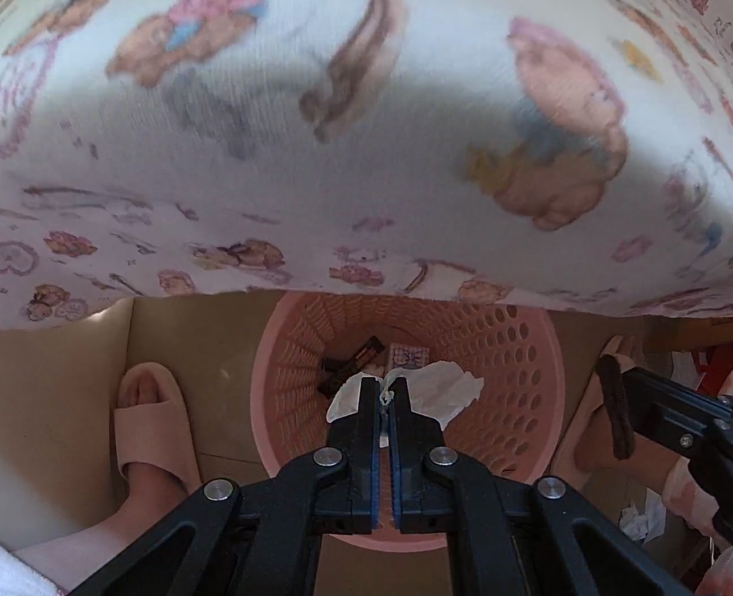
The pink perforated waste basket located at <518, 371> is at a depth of 11.7 inches.
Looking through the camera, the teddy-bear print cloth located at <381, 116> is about 1.6 inches away.
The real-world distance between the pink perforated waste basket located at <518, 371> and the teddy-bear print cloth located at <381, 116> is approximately 12.1 inches.
